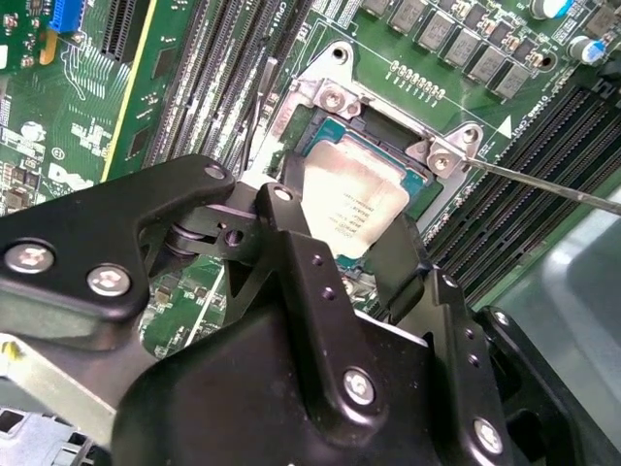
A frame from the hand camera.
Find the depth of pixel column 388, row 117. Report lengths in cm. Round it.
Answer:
Approximately 14 cm.
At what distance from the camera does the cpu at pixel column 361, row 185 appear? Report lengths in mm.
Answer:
The depth is 147 mm.
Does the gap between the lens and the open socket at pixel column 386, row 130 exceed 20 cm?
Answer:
no
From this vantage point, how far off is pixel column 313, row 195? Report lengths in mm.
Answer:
Around 150 mm.
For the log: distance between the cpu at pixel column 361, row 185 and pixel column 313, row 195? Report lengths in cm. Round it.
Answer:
Just about 2 cm.
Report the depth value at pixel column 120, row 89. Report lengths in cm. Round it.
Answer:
14 cm from the camera.
